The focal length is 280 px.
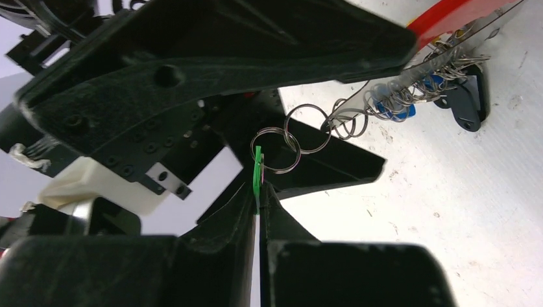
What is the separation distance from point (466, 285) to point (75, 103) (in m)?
0.39

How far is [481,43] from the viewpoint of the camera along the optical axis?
0.20 metres

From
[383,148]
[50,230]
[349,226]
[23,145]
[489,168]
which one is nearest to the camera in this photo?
[50,230]

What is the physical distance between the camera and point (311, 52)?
90 millimetres

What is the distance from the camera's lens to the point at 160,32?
3.65 inches

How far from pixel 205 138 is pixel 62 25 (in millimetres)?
100

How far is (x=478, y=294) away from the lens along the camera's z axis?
30.0 centimetres

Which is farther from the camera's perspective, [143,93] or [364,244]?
[143,93]

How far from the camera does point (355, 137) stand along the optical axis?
1.168ft

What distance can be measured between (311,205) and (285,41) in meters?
0.49

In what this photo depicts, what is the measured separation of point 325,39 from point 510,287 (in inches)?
12.51

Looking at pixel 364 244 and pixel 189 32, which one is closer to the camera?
pixel 364 244

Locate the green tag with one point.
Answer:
(258, 168)

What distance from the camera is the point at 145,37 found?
0.09m

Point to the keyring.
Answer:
(434, 81)

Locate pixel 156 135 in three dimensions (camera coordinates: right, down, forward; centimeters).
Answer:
(-5.3, -0.8, 12.8)

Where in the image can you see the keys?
[410, 95]

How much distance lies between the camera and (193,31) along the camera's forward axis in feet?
0.31

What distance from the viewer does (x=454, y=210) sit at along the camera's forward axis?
0.920 feet

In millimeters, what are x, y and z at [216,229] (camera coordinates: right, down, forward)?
(-17, 23, 84)

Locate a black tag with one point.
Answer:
(468, 105)
